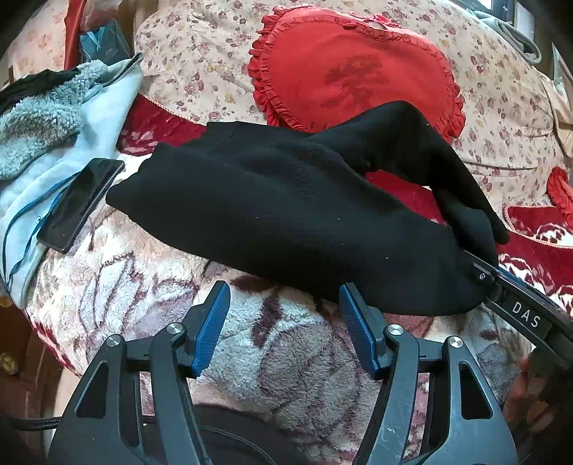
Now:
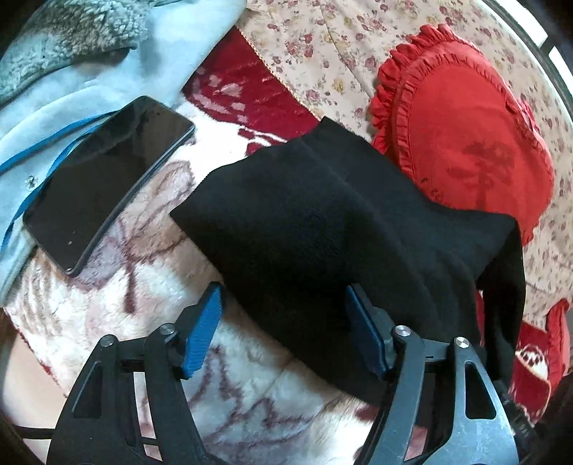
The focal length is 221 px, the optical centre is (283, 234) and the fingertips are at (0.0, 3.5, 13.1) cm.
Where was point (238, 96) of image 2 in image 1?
[152, 138]
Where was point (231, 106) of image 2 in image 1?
[148, 145]
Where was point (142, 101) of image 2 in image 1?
[93, 161]
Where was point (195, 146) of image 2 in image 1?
[125, 172]
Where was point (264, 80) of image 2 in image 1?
[167, 120]
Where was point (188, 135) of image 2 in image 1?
[121, 168]
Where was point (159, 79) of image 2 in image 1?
[98, 146]
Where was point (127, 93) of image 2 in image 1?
[83, 160]
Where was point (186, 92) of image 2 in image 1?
[119, 148]
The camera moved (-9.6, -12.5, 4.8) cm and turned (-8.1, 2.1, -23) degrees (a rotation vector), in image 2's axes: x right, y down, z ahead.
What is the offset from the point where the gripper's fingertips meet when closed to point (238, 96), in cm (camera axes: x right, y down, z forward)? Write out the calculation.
Match in image 1: (152, 138)
Lens distortion: too large to triangulate
Depth ≈ 22.6 cm
Right of the camera ≈ -5.5 cm
Down from the camera ≈ -16.7 cm
Offset = (right, down, depth) - fingertips = (-5.5, -16.7, 22.6) - (0.0, 3.5, 13.1) = (-5.5, -20.2, 9.5) cm
Between the fingers? no
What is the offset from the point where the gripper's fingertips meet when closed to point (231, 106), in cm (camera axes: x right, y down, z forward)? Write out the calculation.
Match in image 1: (148, 145)
Lens distortion: too large to triangulate
Depth ≈ 21.7 cm
Right of the camera ≈ -6.0 cm
Down from the camera ≈ -14.7 cm
Offset = (right, down, depth) - fingertips = (-6.0, -14.7, 21.7) - (0.0, 3.5, 13.1) = (-6.0, -18.2, 8.6) cm
Between the fingers? no
